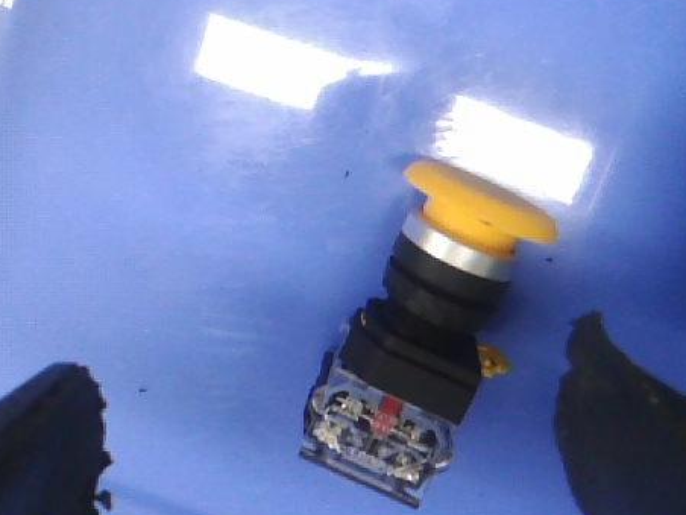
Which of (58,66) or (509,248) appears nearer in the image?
(509,248)

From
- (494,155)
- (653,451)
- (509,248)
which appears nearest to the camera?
(653,451)

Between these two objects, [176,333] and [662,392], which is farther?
[176,333]

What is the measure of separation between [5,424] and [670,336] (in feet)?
0.558

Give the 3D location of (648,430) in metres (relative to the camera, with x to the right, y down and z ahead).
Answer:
(0.037, 0.021, 0.091)

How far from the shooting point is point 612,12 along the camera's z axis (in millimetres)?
187

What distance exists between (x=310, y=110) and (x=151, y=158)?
1.80 inches

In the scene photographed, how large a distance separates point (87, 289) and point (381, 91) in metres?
0.099

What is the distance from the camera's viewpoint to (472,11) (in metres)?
0.190

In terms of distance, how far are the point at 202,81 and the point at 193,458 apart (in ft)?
0.351

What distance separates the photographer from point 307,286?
0.206 m

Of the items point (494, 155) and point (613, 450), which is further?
point (494, 155)

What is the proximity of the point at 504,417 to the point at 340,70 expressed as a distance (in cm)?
10.5

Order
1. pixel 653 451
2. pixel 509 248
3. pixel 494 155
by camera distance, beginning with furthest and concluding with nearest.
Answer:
pixel 494 155 → pixel 509 248 → pixel 653 451

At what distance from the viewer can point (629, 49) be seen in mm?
188

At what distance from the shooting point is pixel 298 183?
0.201 metres

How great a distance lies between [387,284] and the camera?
7.22 inches

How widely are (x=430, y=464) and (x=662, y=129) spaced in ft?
0.336

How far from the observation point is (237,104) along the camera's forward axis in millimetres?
198

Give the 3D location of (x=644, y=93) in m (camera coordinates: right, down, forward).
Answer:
(0.076, -0.042, 0.190)

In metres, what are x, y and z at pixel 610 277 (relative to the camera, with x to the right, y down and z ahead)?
(0.071, 0.005, 0.200)

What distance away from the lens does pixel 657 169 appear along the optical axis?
7.61 inches

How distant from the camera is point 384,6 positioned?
191 millimetres
